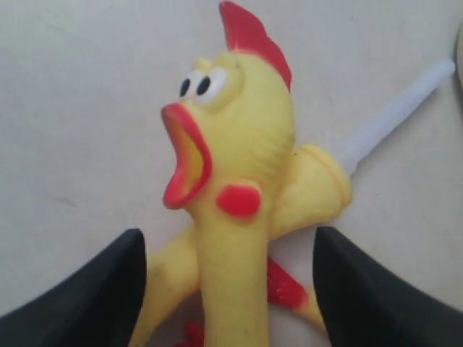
Q: After a 5 centimetres push forward along its pointing axis, is the end effector still shy of the thin white stick?
A: Yes.
Q: lateral delta fingertips to the thin white stick
A rough figure will do.
A: 7 centimetres to the right.
